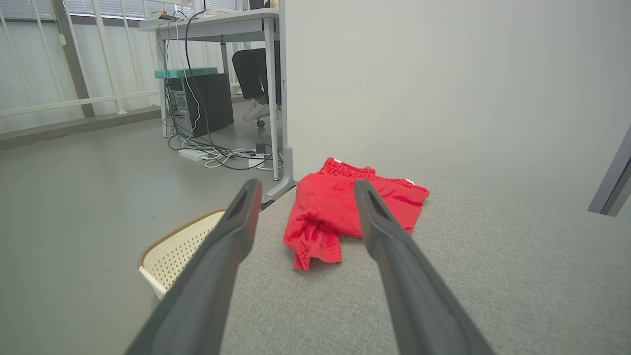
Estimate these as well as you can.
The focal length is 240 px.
measured depth of the spot at 99,61 - 205.0 cm.
depth of the spot at 373,15 - 70.6 cm.
est. distance the spot at 345,79 to the spot at 418,51 - 24.0 cm.
z offset the spot at 345,79 from the spot at 548,37 - 28.8 cm.
